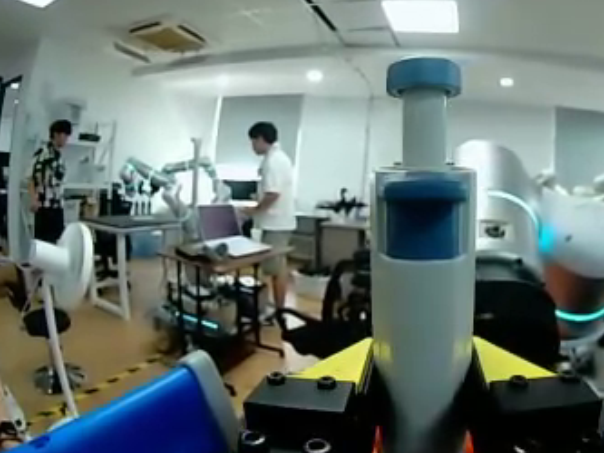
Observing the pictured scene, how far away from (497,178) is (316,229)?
420.8 centimetres

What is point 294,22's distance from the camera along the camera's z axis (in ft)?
10.608

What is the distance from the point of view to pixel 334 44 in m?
3.733

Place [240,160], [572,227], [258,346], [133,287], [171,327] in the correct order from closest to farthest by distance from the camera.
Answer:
[572,227] < [258,346] < [171,327] < [133,287] < [240,160]

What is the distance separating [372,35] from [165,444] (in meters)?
3.768

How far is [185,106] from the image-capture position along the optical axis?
5.949 m

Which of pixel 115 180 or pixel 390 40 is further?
pixel 115 180

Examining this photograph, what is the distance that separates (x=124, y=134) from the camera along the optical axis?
15.877 ft

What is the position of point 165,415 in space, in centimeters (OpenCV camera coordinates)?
(-9.5, 11.9, 21.7)

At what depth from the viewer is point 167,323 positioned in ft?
9.294

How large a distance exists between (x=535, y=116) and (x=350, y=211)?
2826 millimetres

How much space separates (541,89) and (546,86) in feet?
0.614

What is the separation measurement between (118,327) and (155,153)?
3.323 meters

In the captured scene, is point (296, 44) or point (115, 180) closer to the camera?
point (296, 44)

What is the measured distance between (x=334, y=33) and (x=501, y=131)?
8.806 ft

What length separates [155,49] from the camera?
13.369ft

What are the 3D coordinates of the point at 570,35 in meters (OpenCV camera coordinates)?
(2.190, -1.664, 2.394)

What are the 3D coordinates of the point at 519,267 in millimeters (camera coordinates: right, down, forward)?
(148, 31, 235)

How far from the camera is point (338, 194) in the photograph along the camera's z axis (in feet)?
17.768

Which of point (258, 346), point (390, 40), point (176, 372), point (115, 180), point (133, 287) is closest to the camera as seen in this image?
point (176, 372)

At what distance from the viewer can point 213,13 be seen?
3104 millimetres

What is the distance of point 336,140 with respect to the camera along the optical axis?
544.7cm
